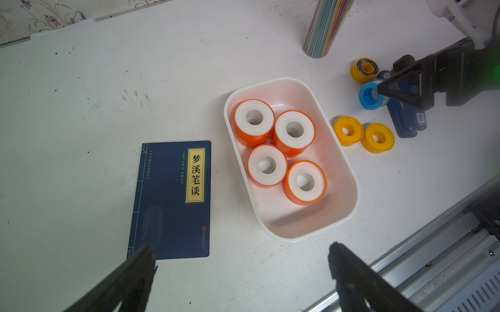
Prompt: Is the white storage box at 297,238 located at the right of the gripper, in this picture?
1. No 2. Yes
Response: 2

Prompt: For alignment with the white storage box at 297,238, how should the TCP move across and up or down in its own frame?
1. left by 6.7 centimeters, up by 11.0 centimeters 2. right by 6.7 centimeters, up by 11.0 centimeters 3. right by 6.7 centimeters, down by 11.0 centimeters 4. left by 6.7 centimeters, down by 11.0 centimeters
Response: 3

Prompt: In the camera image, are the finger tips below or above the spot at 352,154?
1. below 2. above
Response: 1

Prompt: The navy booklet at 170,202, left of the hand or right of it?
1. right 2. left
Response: 2

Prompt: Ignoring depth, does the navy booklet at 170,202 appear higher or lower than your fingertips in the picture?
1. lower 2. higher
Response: 2

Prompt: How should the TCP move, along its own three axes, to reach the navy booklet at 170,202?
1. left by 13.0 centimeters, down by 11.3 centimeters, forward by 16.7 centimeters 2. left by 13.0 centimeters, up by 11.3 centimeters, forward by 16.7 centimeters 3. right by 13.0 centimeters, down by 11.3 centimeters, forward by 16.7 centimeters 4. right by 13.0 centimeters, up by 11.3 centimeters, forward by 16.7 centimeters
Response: 1

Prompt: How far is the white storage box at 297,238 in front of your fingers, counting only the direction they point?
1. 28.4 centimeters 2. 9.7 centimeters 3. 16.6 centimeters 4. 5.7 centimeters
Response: 2

